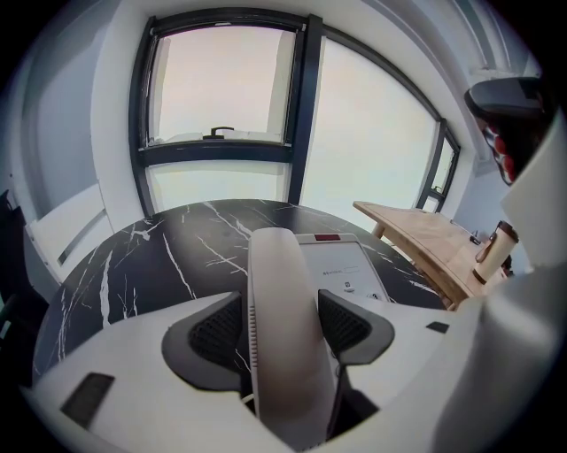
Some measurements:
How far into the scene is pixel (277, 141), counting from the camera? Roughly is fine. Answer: About 27 inches
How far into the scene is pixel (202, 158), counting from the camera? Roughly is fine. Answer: About 24 inches
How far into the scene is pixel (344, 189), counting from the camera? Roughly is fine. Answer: About 36 inches
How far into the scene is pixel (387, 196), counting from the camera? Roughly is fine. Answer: About 41 inches
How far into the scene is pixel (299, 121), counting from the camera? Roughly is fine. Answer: About 22 inches
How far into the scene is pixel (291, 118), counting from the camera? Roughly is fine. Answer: About 23 inches
